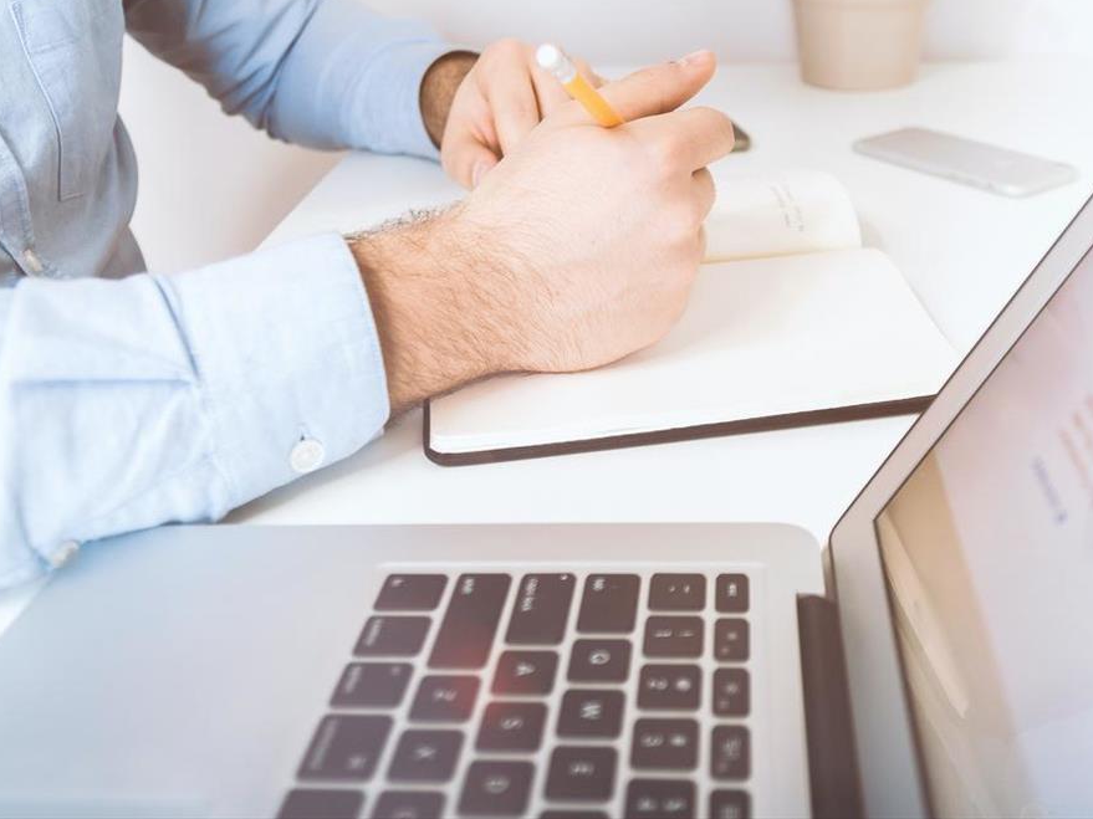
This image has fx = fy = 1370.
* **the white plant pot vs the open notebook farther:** the white plant pot
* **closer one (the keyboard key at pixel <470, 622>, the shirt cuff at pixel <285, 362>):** the keyboard key
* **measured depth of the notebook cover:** 20.5 in
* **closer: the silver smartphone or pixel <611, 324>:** pixel <611, 324>
